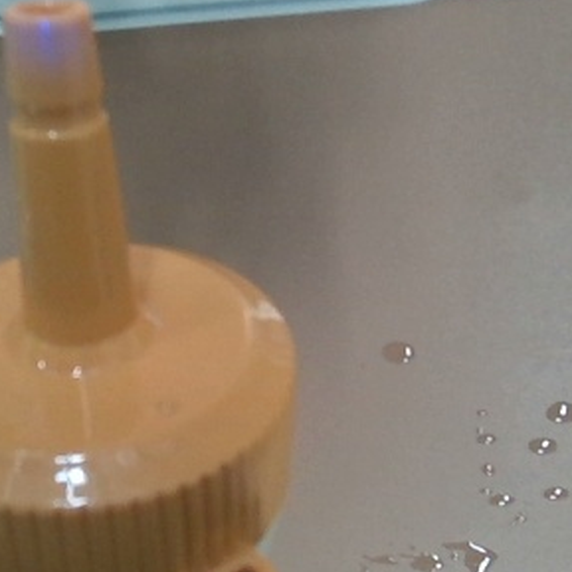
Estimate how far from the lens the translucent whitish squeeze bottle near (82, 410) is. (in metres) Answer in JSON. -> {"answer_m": 0.078}
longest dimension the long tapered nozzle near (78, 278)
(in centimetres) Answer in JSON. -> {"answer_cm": 3.4}
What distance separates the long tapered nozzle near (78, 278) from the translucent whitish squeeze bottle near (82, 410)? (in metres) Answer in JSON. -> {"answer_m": 0.014}
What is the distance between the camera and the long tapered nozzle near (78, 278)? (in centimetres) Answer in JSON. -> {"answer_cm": 7.9}
